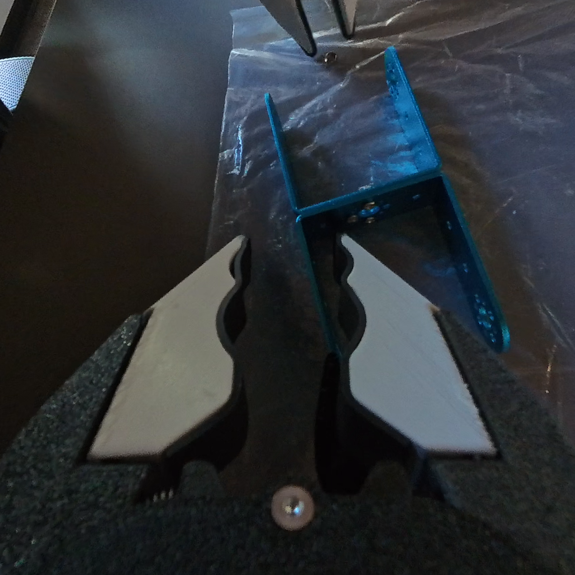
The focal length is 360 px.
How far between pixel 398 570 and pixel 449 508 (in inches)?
0.45

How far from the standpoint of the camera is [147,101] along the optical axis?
0.20m

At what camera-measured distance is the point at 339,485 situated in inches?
5.32

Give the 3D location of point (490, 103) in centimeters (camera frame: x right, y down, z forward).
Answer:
(8.8, -8.0, 15.2)

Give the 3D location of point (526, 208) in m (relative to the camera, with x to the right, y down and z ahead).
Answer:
(0.095, -0.031, 0.140)

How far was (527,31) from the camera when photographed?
155 millimetres

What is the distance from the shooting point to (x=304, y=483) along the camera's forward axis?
13.8cm

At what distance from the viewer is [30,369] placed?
0.18 meters

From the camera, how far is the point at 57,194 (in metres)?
0.20

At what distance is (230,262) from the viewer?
11.4 cm

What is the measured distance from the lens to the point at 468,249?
0.12m

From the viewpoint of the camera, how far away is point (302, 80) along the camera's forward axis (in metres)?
0.18

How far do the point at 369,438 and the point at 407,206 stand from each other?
102 millimetres

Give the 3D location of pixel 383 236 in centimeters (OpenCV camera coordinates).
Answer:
(4.1, -2.2, 15.1)

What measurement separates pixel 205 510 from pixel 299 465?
0.10 m
